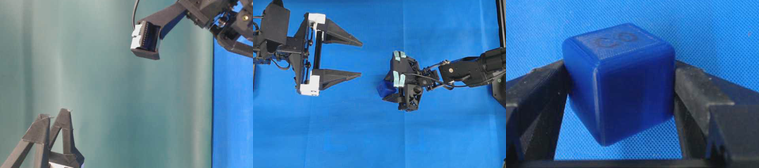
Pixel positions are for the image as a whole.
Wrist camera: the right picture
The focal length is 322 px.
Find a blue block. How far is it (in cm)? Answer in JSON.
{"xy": [618, 81], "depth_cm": 11.8}
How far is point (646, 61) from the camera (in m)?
0.122
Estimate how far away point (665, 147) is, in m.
0.178
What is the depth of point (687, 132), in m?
0.126
